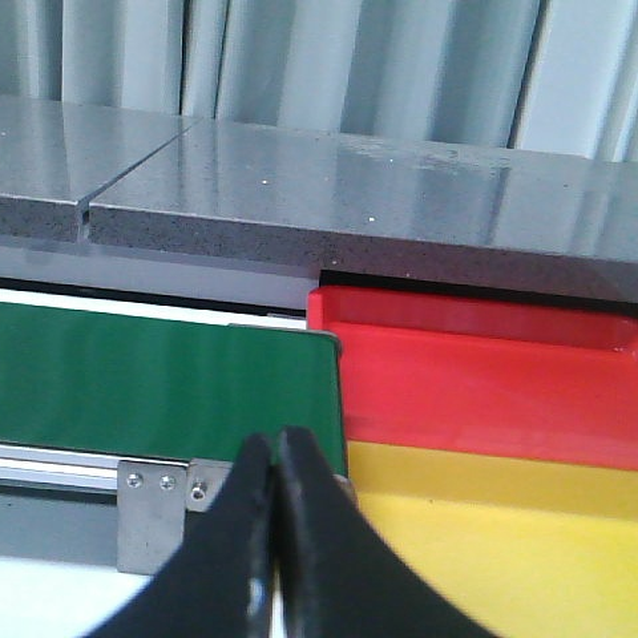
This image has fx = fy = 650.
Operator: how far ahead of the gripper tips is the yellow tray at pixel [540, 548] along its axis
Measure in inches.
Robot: Approx. 8.0 inches.
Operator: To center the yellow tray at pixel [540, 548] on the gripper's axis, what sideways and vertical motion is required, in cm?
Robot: Right: 14.6 centimeters / down: 18.9 centimeters.
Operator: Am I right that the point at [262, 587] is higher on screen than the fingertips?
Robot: No.
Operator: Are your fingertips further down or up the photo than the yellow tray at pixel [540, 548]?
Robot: Up.
